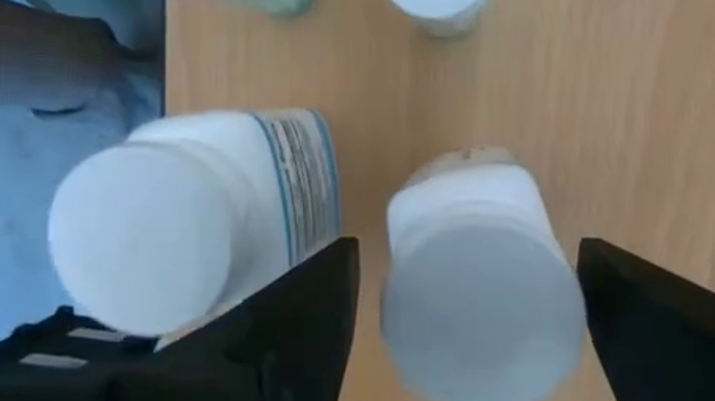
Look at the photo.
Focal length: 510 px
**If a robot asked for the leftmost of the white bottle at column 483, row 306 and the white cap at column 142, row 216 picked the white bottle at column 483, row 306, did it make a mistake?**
yes

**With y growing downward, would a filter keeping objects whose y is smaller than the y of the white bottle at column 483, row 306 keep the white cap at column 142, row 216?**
yes

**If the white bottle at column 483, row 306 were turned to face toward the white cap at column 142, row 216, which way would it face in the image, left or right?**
left

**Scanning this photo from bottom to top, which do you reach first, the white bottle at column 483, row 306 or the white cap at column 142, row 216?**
the white bottle

